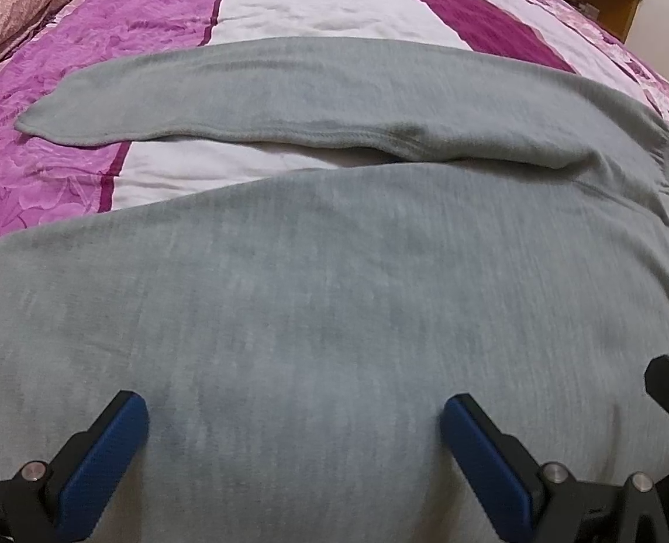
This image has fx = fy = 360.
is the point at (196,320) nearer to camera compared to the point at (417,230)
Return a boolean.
true

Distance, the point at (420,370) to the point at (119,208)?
about 15.8 cm

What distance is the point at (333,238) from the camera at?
about 15.2 cm

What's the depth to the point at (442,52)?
about 29.3 cm

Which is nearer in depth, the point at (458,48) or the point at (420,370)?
the point at (420,370)

